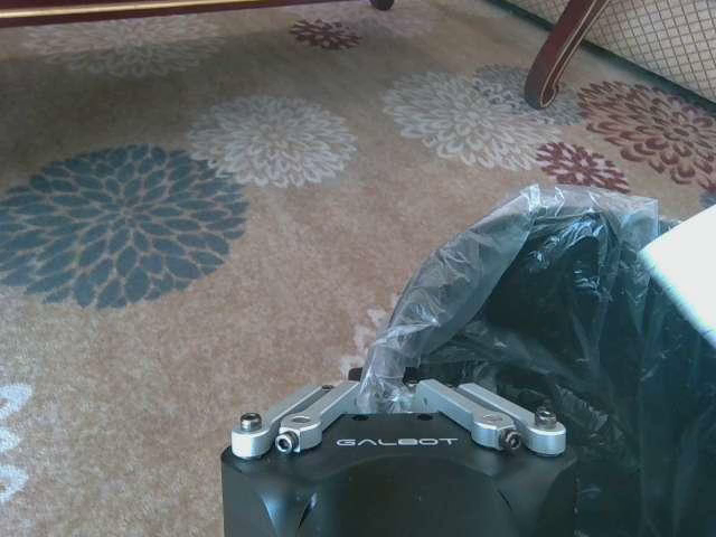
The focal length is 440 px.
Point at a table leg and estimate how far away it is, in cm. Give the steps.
Position in the image: (558, 56)
Edge pixels: (545, 39), (573, 54)
Span in pixels = √((573 - 545)² + (54 - 39)²) = 32 px
Physical span ≈ 7.7 cm
Distance = focal length · physical span / span in pixels = 440 · 7.7 / 32 = 105.9 cm
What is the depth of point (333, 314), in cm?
62.7
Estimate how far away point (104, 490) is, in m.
0.44
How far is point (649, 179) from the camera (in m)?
1.01
